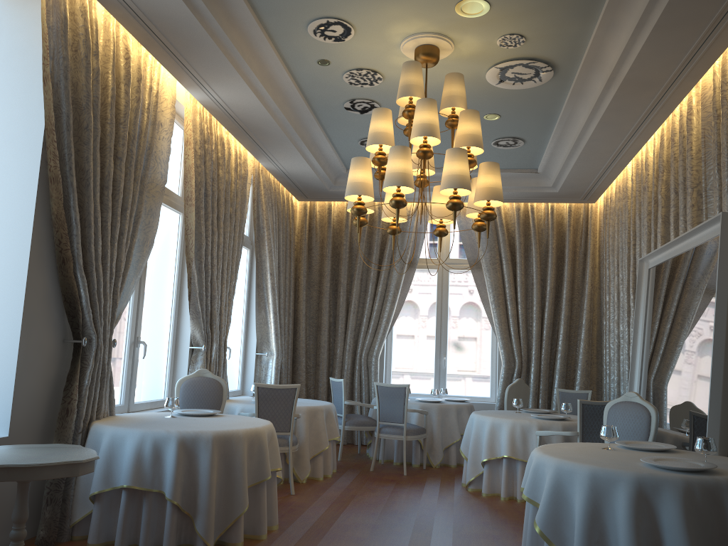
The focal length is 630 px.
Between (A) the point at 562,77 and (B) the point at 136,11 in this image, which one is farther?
(A) the point at 562,77

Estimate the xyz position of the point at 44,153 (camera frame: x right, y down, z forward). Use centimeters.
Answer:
(-235, -88, 464)

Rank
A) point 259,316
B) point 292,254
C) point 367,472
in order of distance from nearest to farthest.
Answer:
point 367,472 < point 259,316 < point 292,254

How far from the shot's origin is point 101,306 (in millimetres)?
5010

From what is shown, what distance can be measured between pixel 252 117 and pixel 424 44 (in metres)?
2.32

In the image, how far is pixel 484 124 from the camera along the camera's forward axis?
7.74 metres

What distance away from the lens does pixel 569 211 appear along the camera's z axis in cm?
1030

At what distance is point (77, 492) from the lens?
463cm

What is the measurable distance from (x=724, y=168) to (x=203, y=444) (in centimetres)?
478

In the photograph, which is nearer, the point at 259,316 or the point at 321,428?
the point at 321,428

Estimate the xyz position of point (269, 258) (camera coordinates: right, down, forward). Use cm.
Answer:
(-138, -21, 923)

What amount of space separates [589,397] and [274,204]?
17.3ft

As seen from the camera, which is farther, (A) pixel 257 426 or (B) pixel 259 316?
(B) pixel 259 316

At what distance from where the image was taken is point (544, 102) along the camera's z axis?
7014mm

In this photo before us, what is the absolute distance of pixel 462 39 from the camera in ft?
18.8

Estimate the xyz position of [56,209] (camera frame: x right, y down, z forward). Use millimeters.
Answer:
(-2275, -471, 4665)

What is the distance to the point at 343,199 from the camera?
35.1 feet

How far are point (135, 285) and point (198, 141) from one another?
210cm

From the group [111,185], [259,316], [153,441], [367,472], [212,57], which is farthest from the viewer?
[259,316]

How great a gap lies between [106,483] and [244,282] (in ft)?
17.4

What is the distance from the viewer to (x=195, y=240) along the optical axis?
7081 mm

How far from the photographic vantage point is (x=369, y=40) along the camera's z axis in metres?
5.82

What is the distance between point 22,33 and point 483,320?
13.9m
